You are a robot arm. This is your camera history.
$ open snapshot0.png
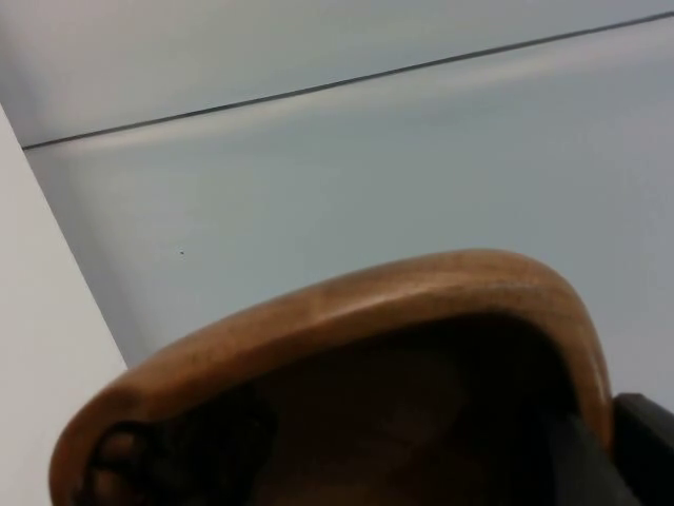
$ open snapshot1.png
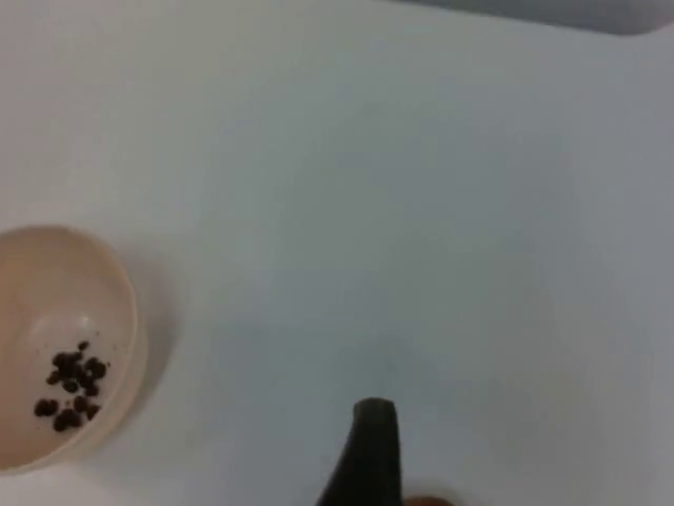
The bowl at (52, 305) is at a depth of 0.436m.
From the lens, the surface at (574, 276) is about 0.418m away.
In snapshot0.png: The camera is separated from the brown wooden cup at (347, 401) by 0.127m.
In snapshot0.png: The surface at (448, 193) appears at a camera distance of 0.535m.
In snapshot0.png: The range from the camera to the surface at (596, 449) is 0.097m.
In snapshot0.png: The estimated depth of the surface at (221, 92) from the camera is 0.496m.
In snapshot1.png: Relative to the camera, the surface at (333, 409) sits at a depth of 0.397m.
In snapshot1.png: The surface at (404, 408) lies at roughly 0.393m from the camera.
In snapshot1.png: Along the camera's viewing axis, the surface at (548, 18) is 0.540m out.
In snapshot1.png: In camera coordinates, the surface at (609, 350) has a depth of 0.395m.
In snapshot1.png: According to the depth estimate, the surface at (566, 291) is 0.414m from the camera.
